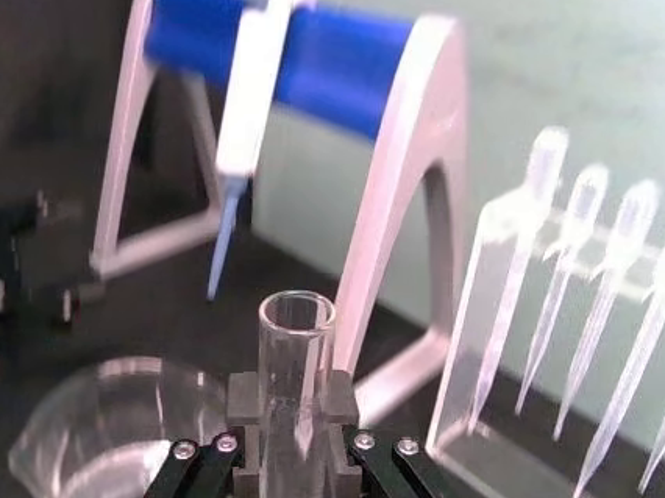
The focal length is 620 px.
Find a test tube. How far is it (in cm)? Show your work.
Location: (291, 392)
Edge pixels: (260, 403), (321, 404)
Apparent span = √((321 - 260)² + (404 - 403)²) = 61 px
Actual span ≈ 1.4 cm
Distance from the camera = focal length × actual span / apparent span = 620 × 1.4 / 61 = 14.2 cm
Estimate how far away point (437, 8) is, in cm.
74.4
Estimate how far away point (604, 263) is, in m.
0.298
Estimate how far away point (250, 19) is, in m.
0.384
